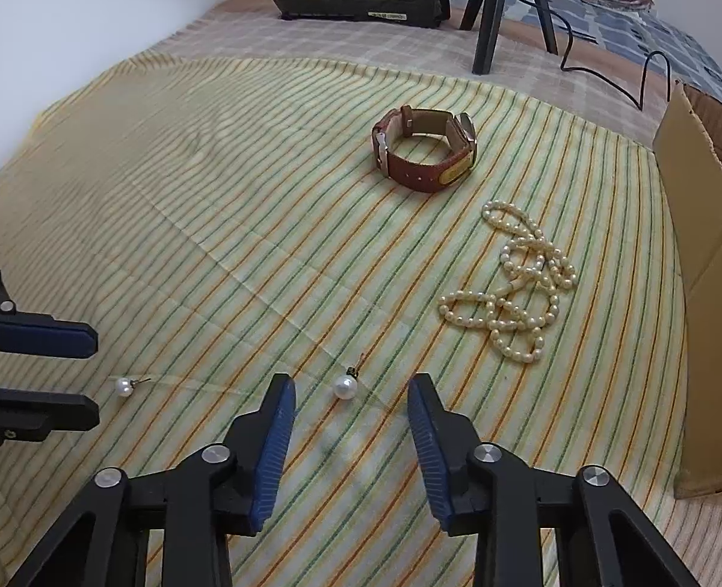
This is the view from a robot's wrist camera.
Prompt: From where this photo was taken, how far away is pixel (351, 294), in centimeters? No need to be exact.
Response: 15 centimeters.

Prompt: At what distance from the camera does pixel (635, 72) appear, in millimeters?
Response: 289 millimeters.

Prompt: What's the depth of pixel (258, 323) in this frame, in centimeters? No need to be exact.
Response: 15 centimeters.

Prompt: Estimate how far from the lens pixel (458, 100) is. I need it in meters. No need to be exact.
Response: 0.23 meters.

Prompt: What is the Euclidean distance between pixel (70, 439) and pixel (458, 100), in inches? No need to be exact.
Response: 12 inches.

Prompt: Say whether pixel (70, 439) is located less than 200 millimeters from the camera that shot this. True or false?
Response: True.

